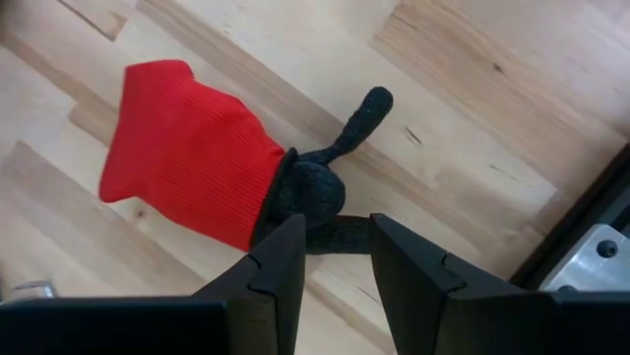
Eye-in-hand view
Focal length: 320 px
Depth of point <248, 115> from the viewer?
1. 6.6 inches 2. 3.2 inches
1.
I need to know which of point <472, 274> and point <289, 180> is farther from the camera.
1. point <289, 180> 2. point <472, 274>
1.
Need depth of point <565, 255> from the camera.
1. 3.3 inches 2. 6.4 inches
2.
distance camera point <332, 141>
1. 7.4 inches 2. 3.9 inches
1.
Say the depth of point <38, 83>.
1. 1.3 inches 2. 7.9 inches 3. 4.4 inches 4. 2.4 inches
2.
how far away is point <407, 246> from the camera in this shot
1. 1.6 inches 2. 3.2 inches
2.
